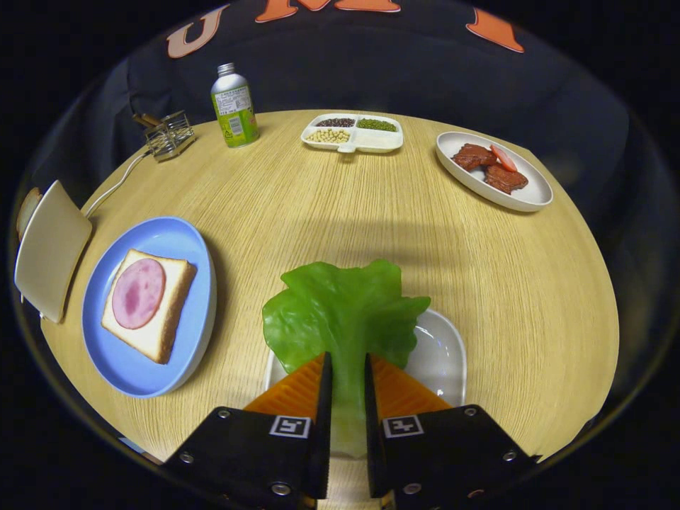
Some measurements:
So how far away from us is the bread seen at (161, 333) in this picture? Around 14.2 cm.
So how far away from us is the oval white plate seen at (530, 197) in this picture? Around 25.3 cm.
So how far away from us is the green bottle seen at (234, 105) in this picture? Around 26.8 cm.
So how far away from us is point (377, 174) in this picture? Around 27.8 cm.
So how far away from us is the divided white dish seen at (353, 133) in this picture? Around 31.7 cm.
